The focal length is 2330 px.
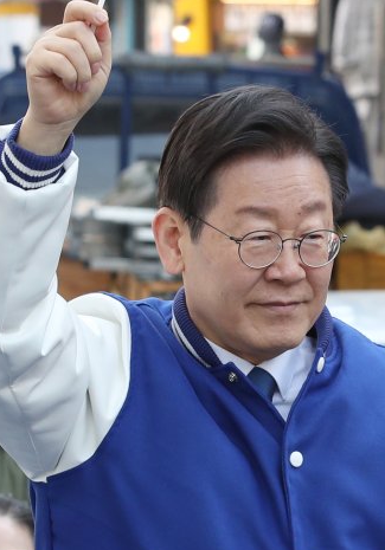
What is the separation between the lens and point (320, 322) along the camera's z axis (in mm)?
3198

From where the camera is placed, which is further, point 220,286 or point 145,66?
point 145,66

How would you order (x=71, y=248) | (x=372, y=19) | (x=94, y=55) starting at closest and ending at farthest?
(x=94, y=55) → (x=71, y=248) → (x=372, y=19)

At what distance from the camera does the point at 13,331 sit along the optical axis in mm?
2869

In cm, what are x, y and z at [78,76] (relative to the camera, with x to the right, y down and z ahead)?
(-14, -24, 281)

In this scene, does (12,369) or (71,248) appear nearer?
(12,369)

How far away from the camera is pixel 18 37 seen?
165 ft

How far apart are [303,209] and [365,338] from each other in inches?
13.4

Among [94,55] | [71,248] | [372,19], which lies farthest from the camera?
[372,19]

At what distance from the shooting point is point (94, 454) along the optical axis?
304 centimetres

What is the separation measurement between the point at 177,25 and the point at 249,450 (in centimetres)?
2583

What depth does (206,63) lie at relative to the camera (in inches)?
427

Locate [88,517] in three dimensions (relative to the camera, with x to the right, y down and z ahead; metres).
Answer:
(-0.14, 0.32, 3.04)

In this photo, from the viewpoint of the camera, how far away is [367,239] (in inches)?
409

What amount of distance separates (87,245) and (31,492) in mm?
7122

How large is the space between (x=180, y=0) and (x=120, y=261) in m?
20.0

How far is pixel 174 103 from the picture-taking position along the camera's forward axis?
1069cm

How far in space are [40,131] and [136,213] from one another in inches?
281

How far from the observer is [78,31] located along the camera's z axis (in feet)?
9.29

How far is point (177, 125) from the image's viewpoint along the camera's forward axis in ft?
10.7

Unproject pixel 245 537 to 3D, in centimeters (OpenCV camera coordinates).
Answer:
(7, 34, 302)

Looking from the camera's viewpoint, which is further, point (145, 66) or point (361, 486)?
point (145, 66)

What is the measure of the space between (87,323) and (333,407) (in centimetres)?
35
